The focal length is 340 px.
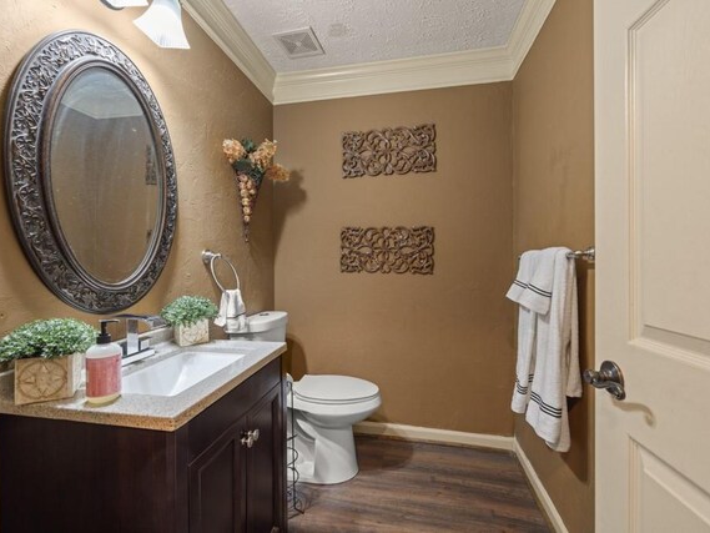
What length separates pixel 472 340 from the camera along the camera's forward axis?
2.24 m

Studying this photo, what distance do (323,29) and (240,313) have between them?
63.8 inches

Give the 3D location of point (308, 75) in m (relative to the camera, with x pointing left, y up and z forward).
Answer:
(0.32, 1.32, 2.37)

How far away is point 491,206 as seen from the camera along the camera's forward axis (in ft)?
7.26

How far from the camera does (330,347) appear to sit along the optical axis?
95.3 inches

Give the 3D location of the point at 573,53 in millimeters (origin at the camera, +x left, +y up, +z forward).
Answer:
(-865, 846, 1369)

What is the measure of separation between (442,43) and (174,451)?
7.77 ft

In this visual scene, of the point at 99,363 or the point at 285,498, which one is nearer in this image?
the point at 99,363

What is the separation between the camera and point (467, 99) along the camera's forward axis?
2.23 meters

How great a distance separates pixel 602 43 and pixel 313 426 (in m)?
1.97

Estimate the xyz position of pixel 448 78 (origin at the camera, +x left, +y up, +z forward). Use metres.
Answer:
(-0.61, 1.22, 2.23)

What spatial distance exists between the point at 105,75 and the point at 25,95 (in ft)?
1.02

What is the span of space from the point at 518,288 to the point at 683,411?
1029 mm

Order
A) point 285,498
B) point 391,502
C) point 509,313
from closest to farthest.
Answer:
point 285,498, point 391,502, point 509,313

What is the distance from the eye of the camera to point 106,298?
1.13 meters

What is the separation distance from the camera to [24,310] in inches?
36.0

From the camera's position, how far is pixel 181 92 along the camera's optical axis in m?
1.54

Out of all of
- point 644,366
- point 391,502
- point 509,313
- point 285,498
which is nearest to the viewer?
point 644,366

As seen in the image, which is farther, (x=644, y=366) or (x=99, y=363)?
(x=99, y=363)

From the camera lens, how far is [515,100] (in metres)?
2.12

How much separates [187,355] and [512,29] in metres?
2.36

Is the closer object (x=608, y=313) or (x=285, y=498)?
(x=608, y=313)

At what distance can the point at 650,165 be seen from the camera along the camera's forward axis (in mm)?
679
